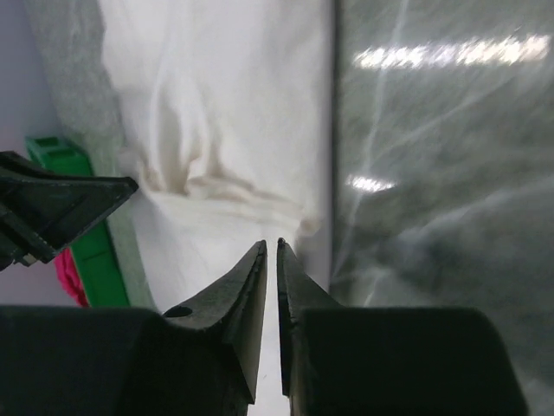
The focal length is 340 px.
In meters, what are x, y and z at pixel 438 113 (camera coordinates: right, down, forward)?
(0.047, -0.029, 0.104)

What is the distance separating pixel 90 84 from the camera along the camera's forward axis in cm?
40.0

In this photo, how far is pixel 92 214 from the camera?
0.30m

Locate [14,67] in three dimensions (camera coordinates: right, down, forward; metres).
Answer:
(-0.501, -0.258, 0.626)

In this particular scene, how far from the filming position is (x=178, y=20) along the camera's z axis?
190mm

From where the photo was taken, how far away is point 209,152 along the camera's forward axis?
19.6 cm

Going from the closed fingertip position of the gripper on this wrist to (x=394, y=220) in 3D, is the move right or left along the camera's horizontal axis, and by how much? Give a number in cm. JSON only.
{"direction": "right", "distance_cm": 4.7}

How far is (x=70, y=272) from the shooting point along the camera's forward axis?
61.2 cm

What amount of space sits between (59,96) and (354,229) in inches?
24.87

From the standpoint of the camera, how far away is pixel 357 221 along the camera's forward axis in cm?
14.2

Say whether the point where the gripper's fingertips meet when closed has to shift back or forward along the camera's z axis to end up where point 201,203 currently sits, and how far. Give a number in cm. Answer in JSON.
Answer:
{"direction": "forward", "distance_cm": 6.2}

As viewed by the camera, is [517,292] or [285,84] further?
[285,84]

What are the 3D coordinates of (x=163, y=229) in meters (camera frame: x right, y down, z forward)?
(-0.119, 0.023, 0.334)

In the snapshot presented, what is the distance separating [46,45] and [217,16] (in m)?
0.53

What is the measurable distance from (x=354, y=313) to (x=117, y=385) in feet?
0.07

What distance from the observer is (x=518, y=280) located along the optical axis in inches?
3.96

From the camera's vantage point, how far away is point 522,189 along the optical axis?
0.09 metres

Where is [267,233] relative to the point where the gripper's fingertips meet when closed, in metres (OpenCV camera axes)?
(-0.004, -0.004, 0.032)

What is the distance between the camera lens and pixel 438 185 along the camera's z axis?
0.363 ft

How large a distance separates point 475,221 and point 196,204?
0.519ft

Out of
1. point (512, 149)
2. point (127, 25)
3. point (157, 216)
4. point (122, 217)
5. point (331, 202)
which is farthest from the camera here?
point (122, 217)

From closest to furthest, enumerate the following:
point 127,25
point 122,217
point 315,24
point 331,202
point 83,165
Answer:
point 315,24 < point 331,202 < point 127,25 < point 122,217 < point 83,165

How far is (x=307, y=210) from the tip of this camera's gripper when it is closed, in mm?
23

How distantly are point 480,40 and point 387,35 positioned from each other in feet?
0.10

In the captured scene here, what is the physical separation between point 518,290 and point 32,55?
0.82m

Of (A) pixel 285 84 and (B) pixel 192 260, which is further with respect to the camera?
(B) pixel 192 260

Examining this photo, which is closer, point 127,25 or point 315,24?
point 315,24
